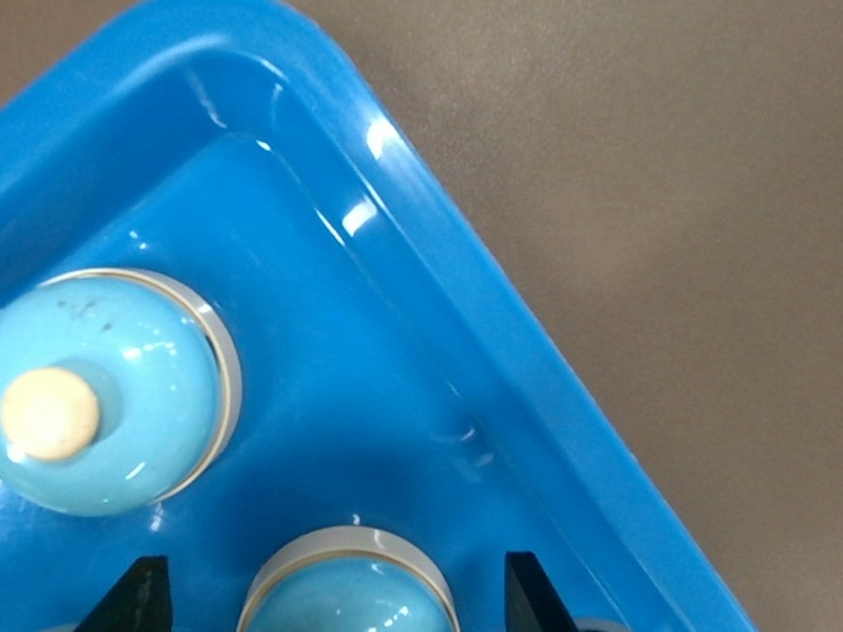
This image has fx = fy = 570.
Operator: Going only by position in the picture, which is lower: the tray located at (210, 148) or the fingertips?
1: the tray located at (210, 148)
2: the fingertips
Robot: 2: the fingertips
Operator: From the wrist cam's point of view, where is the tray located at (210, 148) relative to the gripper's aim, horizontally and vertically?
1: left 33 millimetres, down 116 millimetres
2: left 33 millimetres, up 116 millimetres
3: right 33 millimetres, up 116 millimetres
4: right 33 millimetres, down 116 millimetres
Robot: 2: left 33 millimetres, up 116 millimetres
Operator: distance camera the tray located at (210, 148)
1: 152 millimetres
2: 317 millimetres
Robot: 1: 152 millimetres
